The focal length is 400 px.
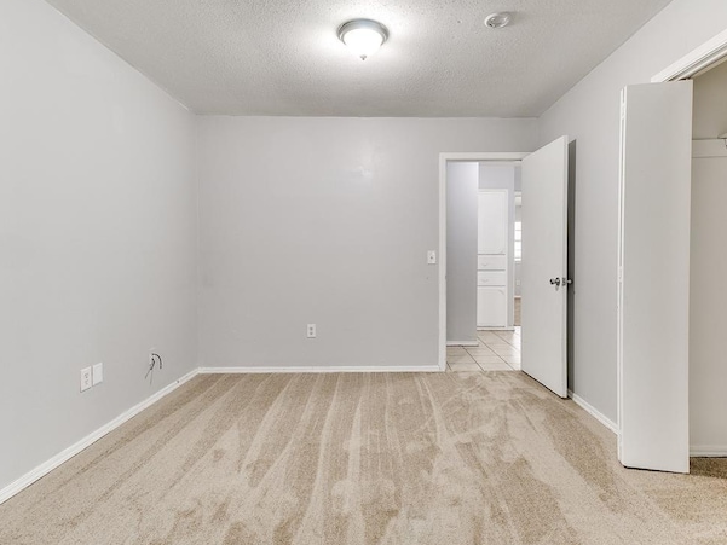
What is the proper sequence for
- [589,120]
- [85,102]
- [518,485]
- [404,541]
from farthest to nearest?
[589,120], [85,102], [518,485], [404,541]

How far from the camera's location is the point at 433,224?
12.3 ft

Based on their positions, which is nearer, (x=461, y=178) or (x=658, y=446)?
(x=658, y=446)

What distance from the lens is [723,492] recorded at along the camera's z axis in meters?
1.85

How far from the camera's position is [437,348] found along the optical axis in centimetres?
378

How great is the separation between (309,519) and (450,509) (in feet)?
1.98

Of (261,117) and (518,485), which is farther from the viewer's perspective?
(261,117)

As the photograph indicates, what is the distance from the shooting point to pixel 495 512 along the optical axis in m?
1.71

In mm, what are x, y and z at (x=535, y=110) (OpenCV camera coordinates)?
(1533, -1449, 3526)

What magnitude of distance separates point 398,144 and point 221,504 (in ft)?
10.2

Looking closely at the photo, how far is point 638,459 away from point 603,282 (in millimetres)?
1118

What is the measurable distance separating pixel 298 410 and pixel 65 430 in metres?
1.35

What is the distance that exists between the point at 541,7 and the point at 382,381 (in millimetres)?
2846

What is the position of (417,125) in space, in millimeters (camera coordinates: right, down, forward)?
(511, -1390, 3708)

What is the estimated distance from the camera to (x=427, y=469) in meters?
2.05

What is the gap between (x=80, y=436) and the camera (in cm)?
225

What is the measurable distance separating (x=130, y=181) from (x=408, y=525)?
2.64 m

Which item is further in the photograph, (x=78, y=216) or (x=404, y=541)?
(x=78, y=216)

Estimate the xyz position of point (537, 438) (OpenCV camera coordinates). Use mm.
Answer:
(1047, 997, 2409)

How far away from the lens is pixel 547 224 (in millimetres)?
3188

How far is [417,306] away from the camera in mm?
3778

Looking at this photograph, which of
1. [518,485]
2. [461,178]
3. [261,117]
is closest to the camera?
[518,485]

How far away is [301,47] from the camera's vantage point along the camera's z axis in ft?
7.90
